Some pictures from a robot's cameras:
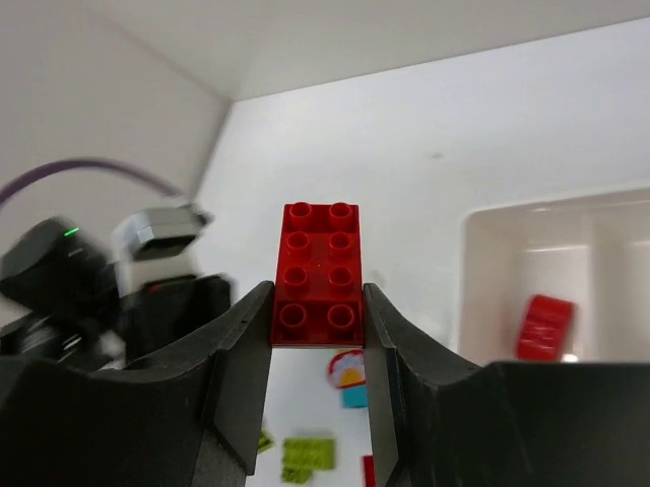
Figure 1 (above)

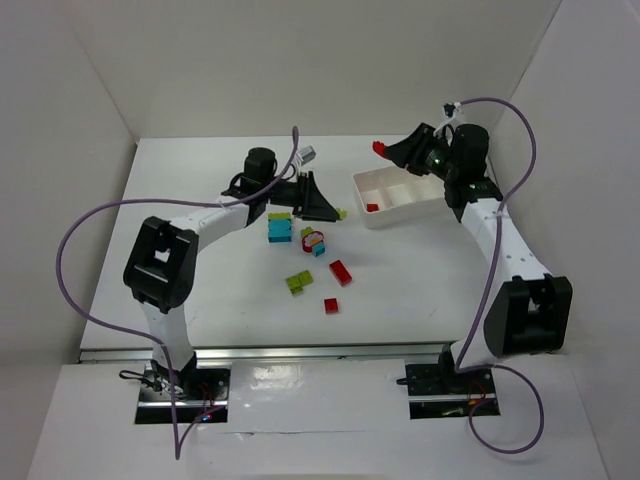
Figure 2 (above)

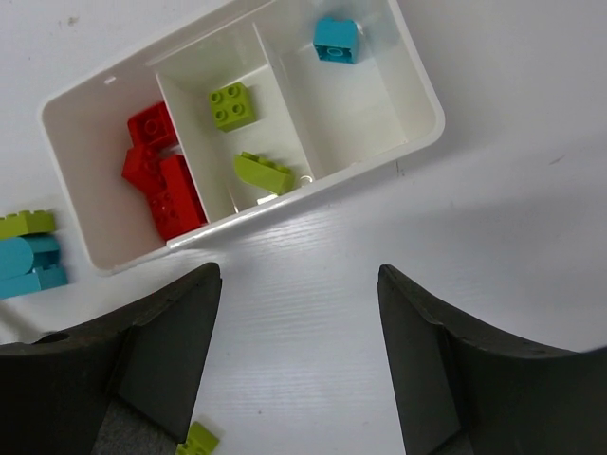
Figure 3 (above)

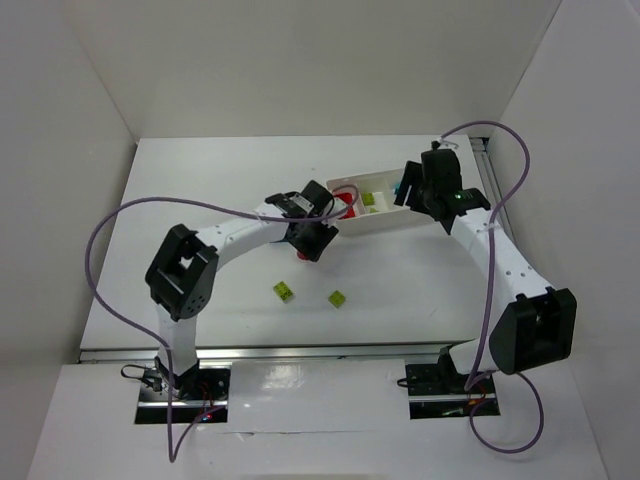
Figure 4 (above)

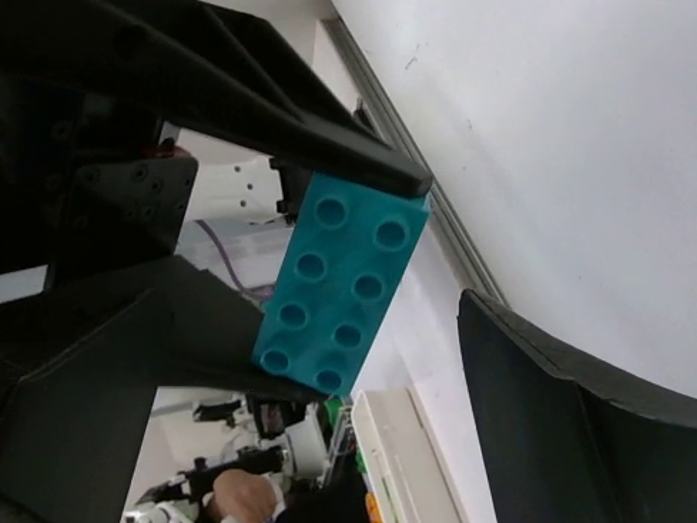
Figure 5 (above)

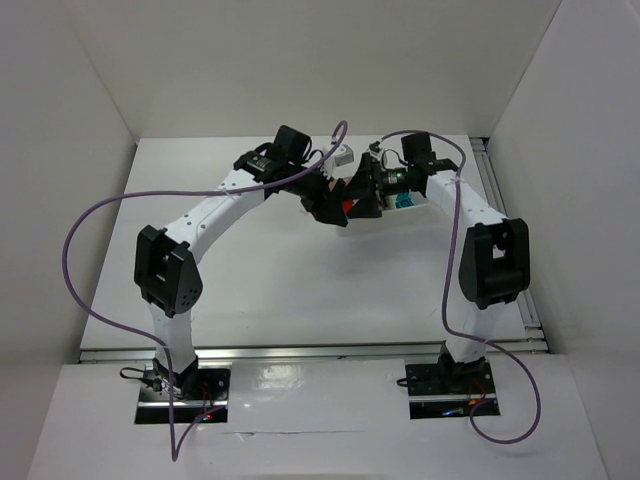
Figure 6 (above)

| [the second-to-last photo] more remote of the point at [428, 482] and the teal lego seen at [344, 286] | the point at [428, 482] |
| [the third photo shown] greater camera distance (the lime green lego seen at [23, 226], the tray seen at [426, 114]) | the lime green lego |
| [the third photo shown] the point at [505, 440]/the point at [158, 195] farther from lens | the point at [158, 195] |
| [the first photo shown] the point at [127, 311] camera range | 27.9 centimeters |
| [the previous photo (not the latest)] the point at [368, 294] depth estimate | 15.3 centimeters |
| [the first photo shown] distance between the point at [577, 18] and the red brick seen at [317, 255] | 42.9 centimeters |
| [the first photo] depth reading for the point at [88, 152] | 74.4 centimeters |
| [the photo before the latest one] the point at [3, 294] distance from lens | 15.7 centimeters |
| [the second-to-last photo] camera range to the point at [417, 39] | 53.2 centimeters |
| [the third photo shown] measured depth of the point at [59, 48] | 37.7 centimeters |
